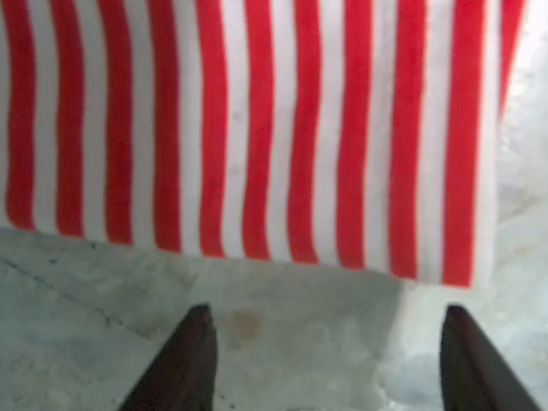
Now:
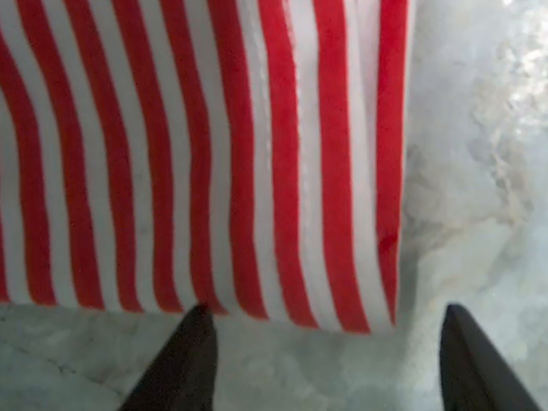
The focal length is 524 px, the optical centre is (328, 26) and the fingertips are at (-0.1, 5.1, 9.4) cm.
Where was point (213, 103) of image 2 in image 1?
[330, 42]
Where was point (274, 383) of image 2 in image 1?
[329, 346]
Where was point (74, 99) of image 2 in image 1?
[177, 28]
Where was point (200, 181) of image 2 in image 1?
[306, 122]
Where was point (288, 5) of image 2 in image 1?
out of view
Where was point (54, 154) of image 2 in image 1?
[147, 84]
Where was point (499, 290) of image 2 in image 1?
out of view
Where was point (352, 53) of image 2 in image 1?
out of view
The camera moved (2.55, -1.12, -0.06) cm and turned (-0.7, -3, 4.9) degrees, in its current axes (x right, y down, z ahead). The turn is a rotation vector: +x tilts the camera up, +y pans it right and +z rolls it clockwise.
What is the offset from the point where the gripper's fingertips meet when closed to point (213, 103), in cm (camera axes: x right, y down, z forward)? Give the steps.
In image 1: (330, 42)
Lens distortion: small
With the camera's turn undone = (330, 42) rotated by (0.7, 3, -4.9) degrees = (359, 34)
Disparity in x = 359 - 213 = 146 px
Pixels from centre = 359 - 328 = 31 px
Depth = (focal length * move right - pixels from centre * move ahead) / disparity = (524 * 2.55 - 31 * (-0.06)) / 146 = (1336.2 - (-1.86)) / 146 = 1338.06 / 146 = 9.2 cm
Right of the camera = (x - centre x) * depth / focal length = (213 - 328) * 9.2 / 524 = -2.0 cm
Down from the camera = (y - centre y) * depth / focal length = (103 - 26) * 9.2 / 524 = 1.4 cm
From the fingertips = (right, down, depth) - fingertips = (-2.0, 1.4, 9.2) - (-0.1, 5.1, 9.4) = (-1.9, -3.7, -0.2) cm
Would closing now pinch that exact spot? no
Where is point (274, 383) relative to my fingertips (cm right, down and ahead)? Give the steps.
In image 1: (329, 346)
Lens distortion: small
With the camera's turn undone = (329, 346) rotated by (0.7, 3, -4.9) degrees = (383, 336)
Disparity in x = 383 - 274 = 109 px
Pixels from centre = 383 - 328 = 55 px
Depth = (focal length * move right - pixels from centre * move ahead) / disparity = (524 * 2.55 - 55 * (-0.06)) / 109 = (1336.2 - (-3.3)) / 109 = 1339.5 / 109 = 12.3 cm
Right of the camera ~ -1.3 cm
Down from the camera ~ 7.8 cm
From the fingertips = (right, down, depth) - fingertips = (-1.3, 7.8, 12.3) - (-0.1, 5.1, 9.4) = (-1.2, 2.7, 2.9) cm
Would closing now pinch that exact spot? no
